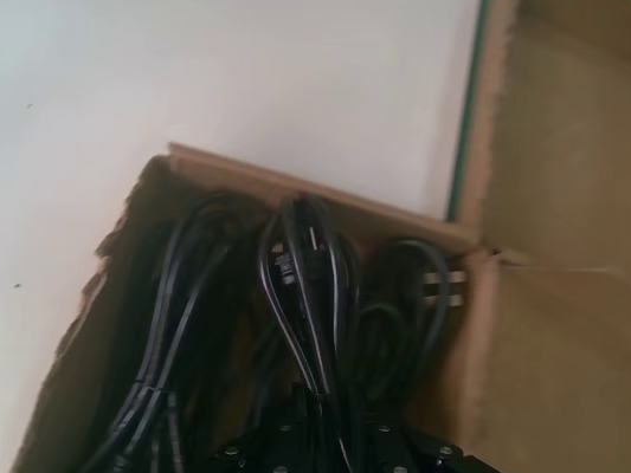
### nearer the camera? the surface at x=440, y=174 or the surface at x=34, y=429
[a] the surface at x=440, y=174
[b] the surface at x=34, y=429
[b]

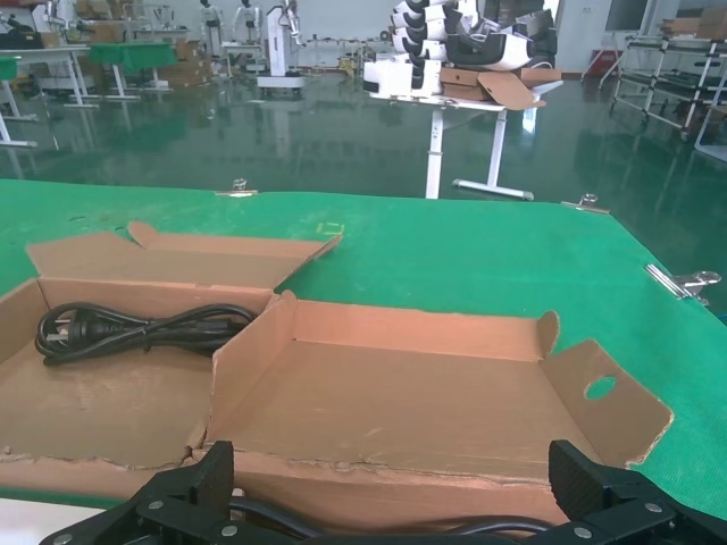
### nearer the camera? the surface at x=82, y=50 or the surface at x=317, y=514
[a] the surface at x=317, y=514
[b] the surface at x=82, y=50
[a]

